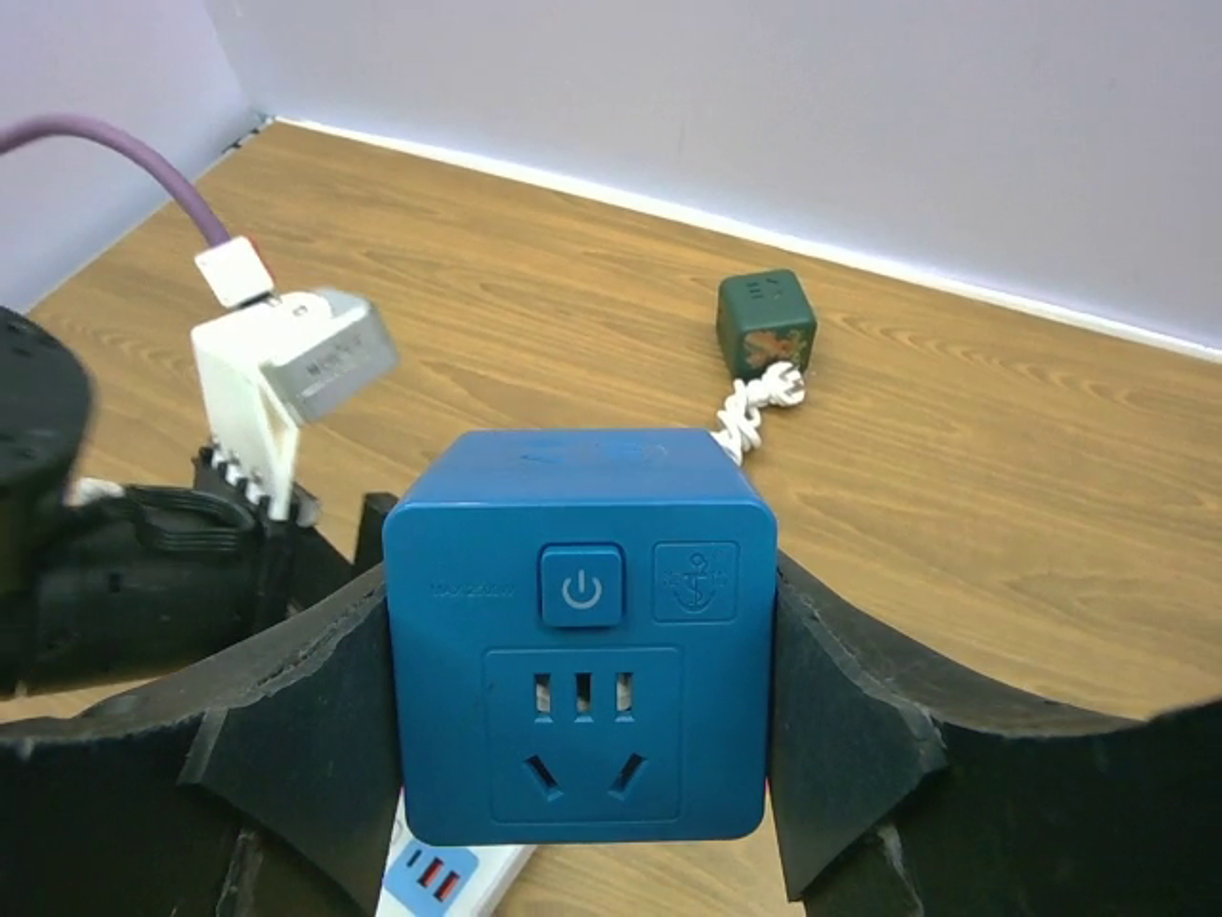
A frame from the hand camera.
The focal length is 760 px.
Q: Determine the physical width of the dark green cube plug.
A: about 6.6 centimetres
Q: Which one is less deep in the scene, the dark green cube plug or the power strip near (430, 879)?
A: the power strip
